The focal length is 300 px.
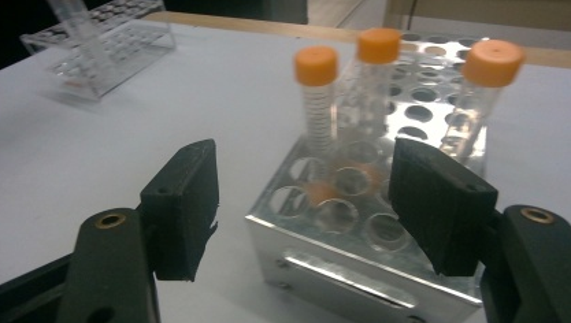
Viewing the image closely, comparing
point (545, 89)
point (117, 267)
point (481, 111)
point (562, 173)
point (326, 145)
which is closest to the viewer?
point (117, 267)

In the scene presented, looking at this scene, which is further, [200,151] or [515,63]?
[515,63]

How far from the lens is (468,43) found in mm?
252

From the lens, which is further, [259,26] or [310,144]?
[259,26]

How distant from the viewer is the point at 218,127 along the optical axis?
12.35 inches

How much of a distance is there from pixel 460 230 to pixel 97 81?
0.414 meters

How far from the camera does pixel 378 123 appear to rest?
6.95 inches

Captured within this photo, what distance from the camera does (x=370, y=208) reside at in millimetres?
141

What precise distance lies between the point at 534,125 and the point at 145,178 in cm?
37.0

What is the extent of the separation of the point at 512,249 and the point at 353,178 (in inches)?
3.71

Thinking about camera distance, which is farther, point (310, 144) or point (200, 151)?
point (310, 144)

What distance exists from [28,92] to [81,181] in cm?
23.3

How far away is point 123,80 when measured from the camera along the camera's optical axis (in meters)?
0.395

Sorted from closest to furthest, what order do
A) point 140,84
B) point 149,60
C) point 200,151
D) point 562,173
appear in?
point 200,151, point 562,173, point 140,84, point 149,60

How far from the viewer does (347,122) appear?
19.0 centimetres

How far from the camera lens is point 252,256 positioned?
0.679ft

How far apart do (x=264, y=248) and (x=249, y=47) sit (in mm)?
366

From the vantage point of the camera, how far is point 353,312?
0.165 m

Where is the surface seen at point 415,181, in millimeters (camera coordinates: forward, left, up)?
(90, -39, -6)

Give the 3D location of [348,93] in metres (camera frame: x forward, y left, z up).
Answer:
(0.214, -0.045, 0.049)

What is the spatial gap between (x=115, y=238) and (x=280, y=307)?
144 millimetres

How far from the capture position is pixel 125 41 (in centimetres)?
41.2

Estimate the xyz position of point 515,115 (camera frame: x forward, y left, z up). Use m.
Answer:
(0.297, -0.230, 0.046)
